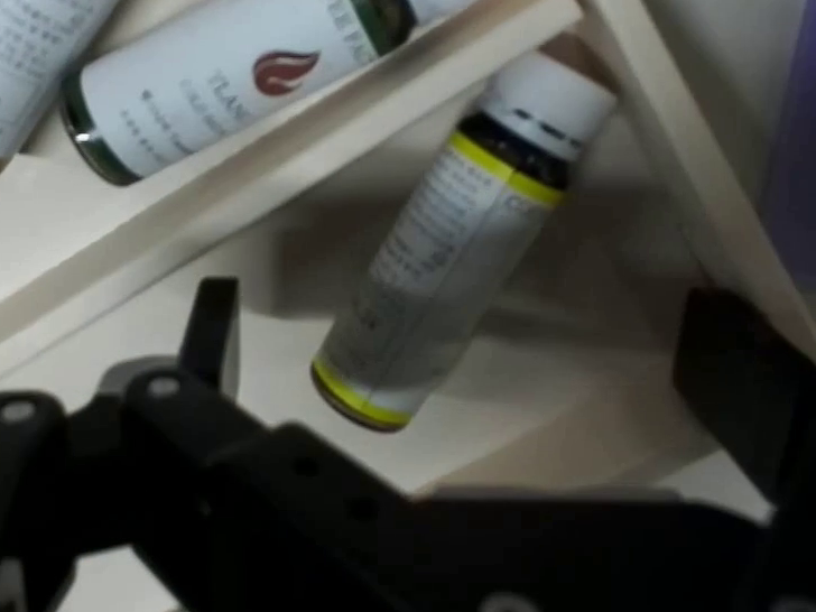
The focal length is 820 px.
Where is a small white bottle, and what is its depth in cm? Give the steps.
Position in the image: (488, 196)
Edge pixels: (348, 416), (569, 68)
Apparent span = √((569 − 348)² + (416 − 68)²) = 412 px
True span ≈ 7.7 cm
Depth = focal length × true span / apparent span = 820 × 7.7 / 412 = 15.3 cm
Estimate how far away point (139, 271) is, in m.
0.16
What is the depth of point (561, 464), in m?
0.18
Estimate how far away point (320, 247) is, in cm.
17.4
